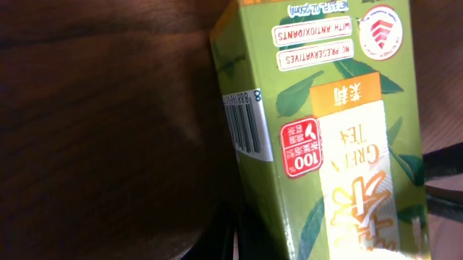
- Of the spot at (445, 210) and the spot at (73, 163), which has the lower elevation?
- It's the spot at (73, 163).
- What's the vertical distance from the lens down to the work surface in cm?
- The camera is at 8.8 cm.
